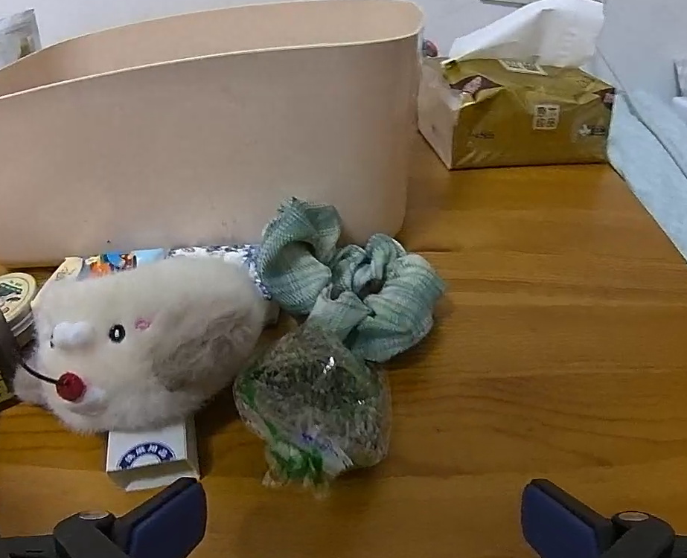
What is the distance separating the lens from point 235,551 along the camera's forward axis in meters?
0.17

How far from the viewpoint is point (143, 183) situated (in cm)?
26.6

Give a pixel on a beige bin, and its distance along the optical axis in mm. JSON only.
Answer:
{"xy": [182, 131], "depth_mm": 247}

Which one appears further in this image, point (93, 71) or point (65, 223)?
point (93, 71)

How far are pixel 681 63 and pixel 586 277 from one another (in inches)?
23.80

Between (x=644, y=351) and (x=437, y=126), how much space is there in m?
0.24

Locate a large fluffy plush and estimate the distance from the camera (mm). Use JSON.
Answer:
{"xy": [152, 341], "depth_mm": 182}

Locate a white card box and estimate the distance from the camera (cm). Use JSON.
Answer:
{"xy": [152, 455], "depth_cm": 18.2}

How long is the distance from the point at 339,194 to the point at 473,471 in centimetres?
14.6

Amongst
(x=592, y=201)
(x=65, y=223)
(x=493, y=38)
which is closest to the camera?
(x=65, y=223)

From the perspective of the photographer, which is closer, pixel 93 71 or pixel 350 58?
pixel 350 58

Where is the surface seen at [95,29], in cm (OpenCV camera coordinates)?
(-34.4, -35.8, 66.8)

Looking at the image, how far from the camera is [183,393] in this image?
0.612 ft

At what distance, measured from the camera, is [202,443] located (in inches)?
8.03

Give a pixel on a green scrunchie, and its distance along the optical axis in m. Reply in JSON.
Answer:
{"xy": [353, 280], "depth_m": 0.255}

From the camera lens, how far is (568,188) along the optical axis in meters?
0.37

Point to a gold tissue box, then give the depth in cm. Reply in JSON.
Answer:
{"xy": [516, 113], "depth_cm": 37.0}

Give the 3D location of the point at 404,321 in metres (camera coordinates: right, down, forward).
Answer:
(0.025, 0.017, 0.226)

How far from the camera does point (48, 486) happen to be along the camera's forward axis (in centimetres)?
18.8

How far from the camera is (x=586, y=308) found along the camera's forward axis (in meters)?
0.26

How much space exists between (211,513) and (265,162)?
0.16m

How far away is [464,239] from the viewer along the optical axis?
12.45 inches
